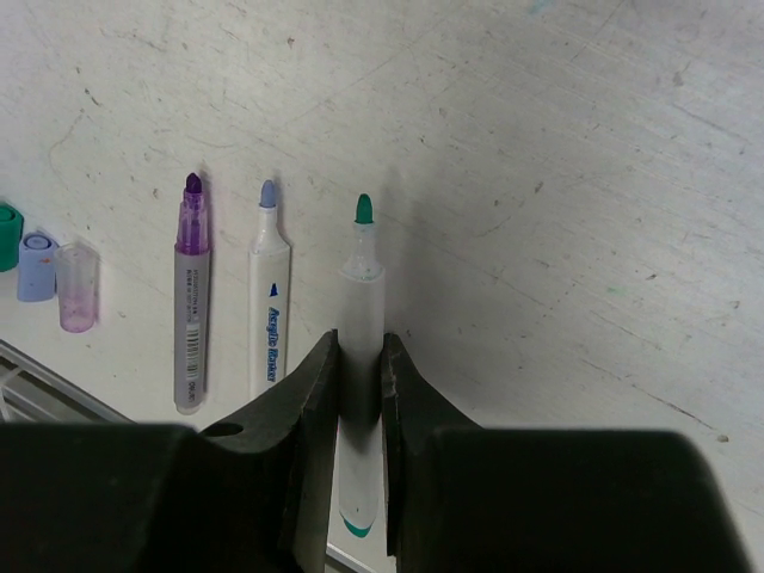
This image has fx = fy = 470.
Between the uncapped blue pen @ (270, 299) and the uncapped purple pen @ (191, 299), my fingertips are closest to the uncapped blue pen.
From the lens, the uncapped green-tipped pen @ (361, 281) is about 125 millimetres away.
